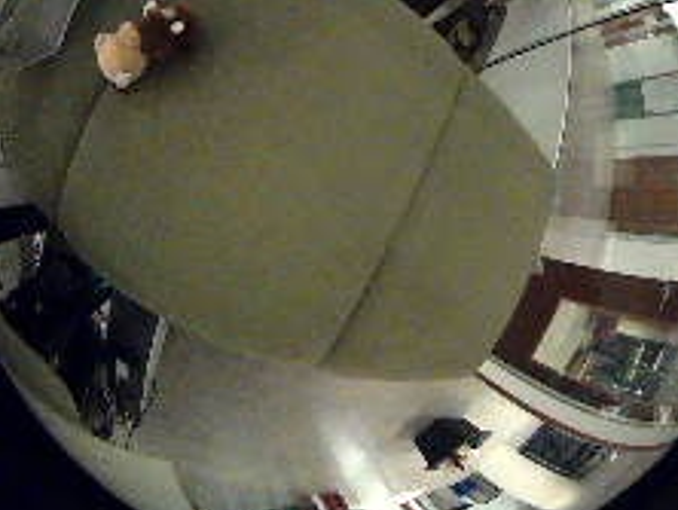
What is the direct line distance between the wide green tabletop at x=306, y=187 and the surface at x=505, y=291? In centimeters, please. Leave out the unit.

62.2

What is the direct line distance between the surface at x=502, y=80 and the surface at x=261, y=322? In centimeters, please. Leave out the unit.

374.1

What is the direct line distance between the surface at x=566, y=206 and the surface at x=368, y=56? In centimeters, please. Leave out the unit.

222.5

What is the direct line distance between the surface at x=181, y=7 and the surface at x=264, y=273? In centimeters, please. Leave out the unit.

40.4

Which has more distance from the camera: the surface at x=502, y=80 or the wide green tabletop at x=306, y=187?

surface at x=502, y=80

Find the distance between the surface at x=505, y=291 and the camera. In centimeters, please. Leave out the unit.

59.4

